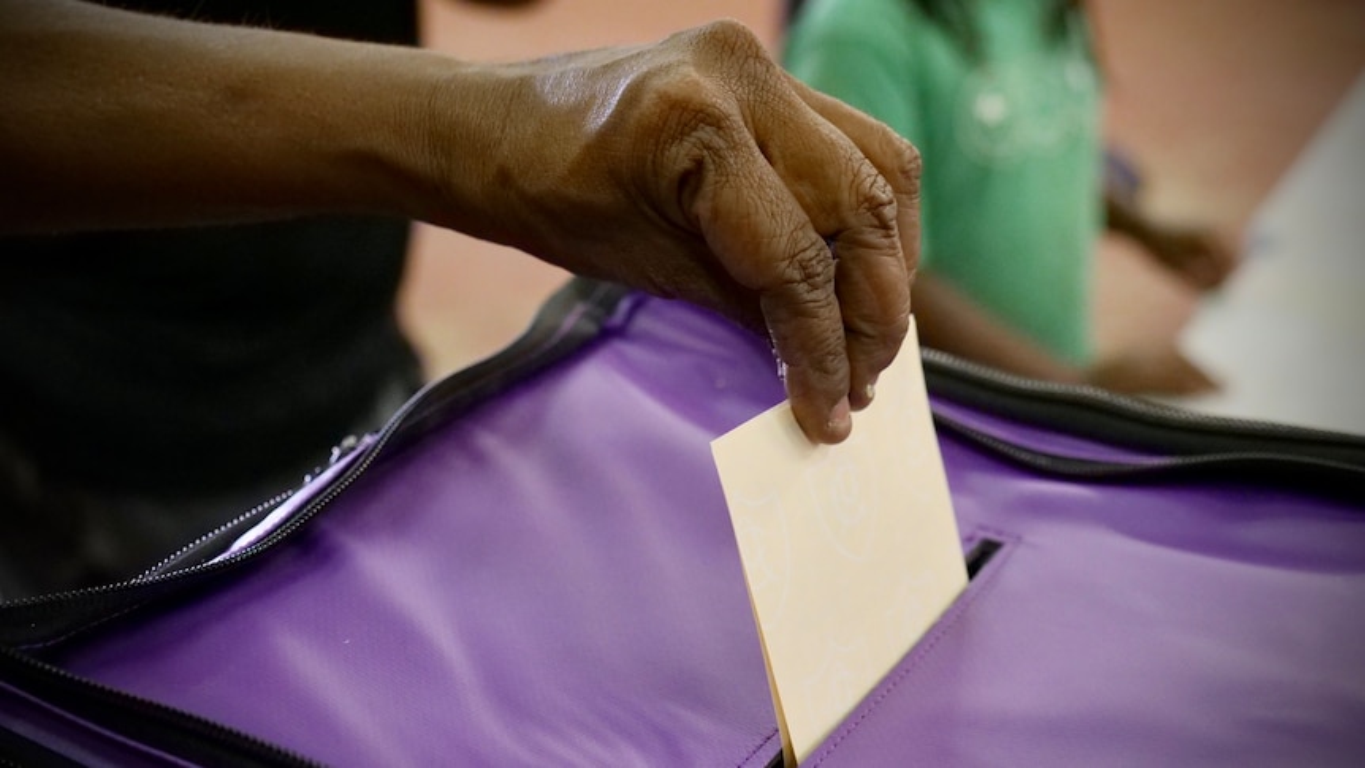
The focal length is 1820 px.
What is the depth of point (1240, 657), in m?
0.487
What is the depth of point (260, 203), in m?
0.510
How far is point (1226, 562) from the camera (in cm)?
52.2
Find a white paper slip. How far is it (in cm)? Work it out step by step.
Pixel: (841, 547)
Edge pixels: (803, 759), (911, 328)
Span in the image = √((911 - 803)² + (759 - 328)²) = 444 px
Actual span ≈ 11.5 cm
Distance = focal length × actual span / span in the image = 1820 × 11.5 / 444 = 47.1 cm
